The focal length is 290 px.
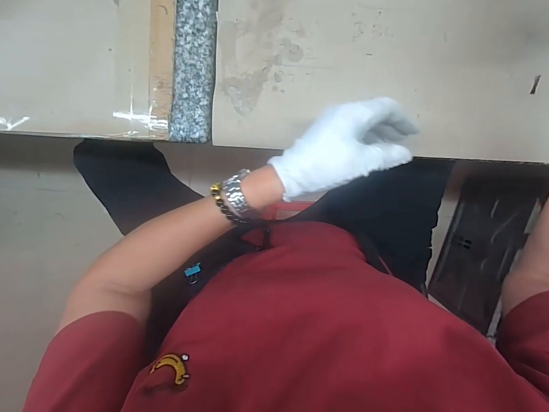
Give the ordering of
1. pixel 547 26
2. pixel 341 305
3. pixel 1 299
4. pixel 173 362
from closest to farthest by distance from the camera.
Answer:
pixel 173 362 → pixel 341 305 → pixel 547 26 → pixel 1 299

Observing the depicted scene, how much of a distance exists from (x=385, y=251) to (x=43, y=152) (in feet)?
4.237

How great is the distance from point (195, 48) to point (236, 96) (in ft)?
0.253

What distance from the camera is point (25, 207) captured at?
1161 mm

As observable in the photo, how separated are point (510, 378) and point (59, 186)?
146.7 centimetres

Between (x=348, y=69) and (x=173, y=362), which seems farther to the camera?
(x=348, y=69)

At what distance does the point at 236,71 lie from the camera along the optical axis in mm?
359

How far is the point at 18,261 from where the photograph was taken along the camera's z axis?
123.4cm

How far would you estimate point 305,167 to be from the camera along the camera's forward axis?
0.867 ft

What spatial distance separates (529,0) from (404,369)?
0.404 m

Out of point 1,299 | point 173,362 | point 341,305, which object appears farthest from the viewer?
point 1,299

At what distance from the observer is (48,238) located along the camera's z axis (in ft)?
4.217

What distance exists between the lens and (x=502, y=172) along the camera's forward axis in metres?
0.826

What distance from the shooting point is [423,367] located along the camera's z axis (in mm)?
203

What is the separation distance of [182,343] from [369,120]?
0.247 meters

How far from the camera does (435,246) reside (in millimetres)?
1073

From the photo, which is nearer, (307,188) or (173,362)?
(173,362)

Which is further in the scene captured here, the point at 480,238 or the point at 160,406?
the point at 480,238

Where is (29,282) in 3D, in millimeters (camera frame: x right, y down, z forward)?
(-1090, 338, 1309)

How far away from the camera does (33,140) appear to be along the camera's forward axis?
43.48 inches

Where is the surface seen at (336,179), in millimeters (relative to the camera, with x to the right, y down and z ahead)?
(55, -24, 262)

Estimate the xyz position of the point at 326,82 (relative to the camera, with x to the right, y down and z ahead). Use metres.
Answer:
(0.063, -0.149, 0.356)

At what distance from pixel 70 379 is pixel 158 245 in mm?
121
